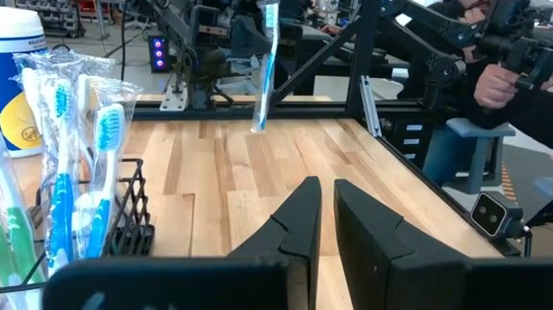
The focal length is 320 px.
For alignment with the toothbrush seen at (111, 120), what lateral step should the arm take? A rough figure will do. 13 centimeters left
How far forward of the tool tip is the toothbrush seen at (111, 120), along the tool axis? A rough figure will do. around 10 centimeters
